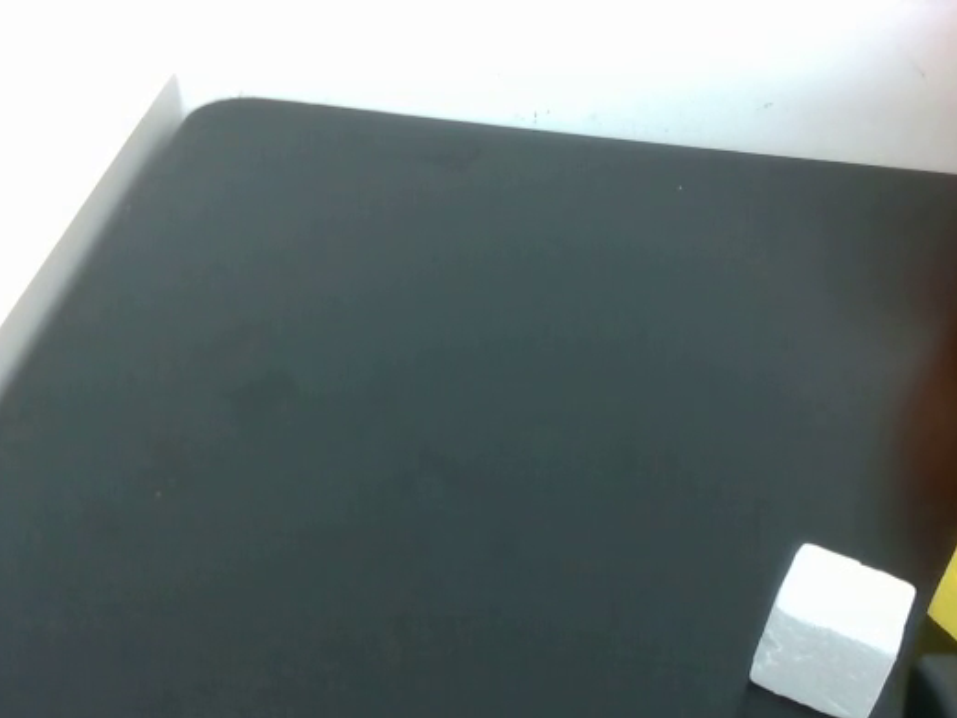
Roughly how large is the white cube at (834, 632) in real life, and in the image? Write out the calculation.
Physical span ≈ 4.7 cm
Endpoints: (806, 706), (860, 564)
Span in the image = √((860 − 806)² + (706 − 564)²) = 152 px
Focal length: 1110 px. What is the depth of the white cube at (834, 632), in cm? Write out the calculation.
Depth = focal length × physical span / span in the image = 1110 × 4.7 / 152 = 34.3 cm
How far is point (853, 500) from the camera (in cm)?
41.6
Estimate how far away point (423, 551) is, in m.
0.376
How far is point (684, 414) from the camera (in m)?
0.445
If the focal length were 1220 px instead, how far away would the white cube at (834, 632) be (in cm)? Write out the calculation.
Depth = focal length × physical span / span in the image = 1220 × 4.7 / 152 = 37.7 cm
